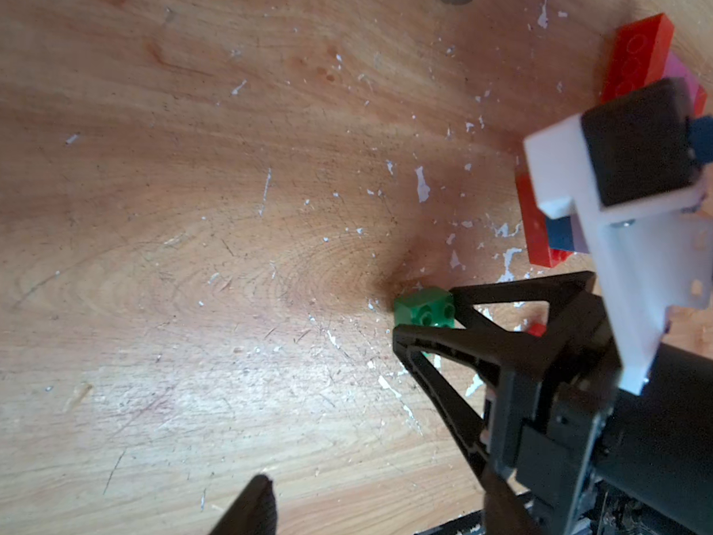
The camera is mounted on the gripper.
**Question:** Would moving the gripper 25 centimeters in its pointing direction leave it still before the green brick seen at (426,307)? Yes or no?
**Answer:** No.

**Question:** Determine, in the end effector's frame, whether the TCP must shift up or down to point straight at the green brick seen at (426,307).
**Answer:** Down.

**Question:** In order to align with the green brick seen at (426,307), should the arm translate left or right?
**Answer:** right

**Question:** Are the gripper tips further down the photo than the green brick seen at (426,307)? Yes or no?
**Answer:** Yes.

